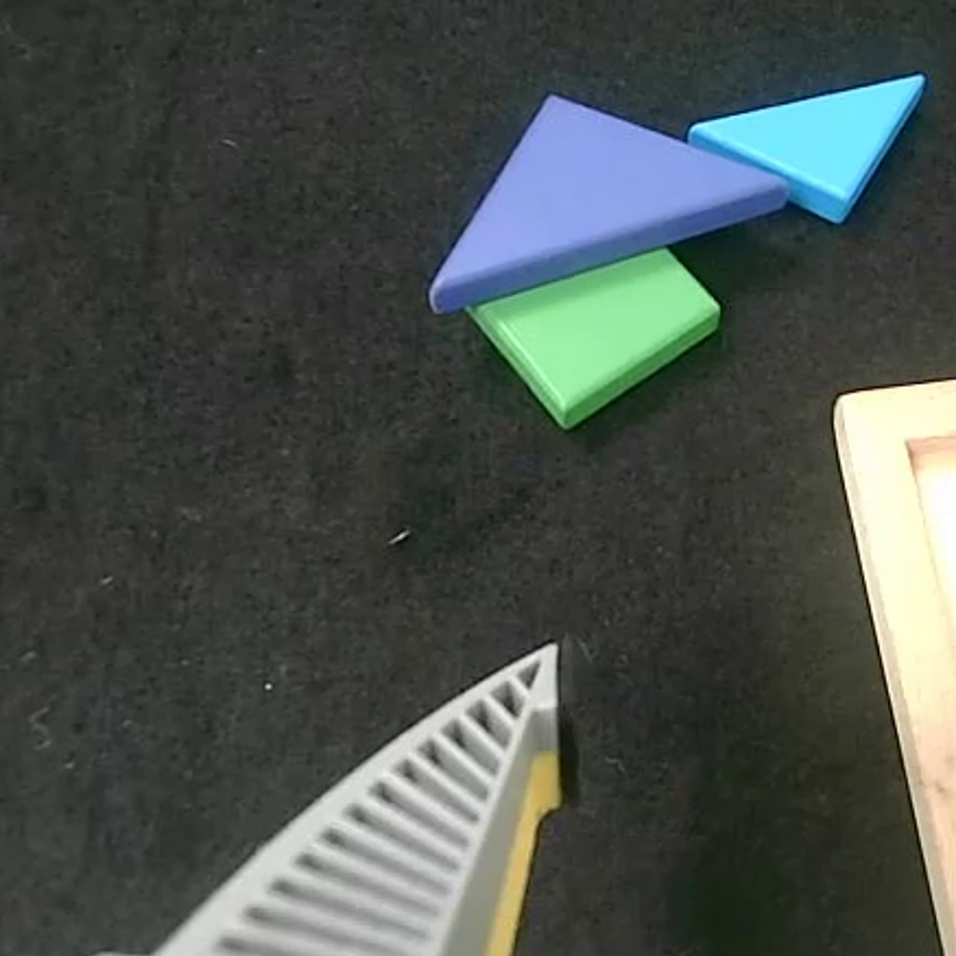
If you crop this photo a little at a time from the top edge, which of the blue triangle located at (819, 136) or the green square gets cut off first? the blue triangle
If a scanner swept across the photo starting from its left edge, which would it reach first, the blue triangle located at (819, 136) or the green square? the green square
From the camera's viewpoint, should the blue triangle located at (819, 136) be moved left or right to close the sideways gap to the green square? left
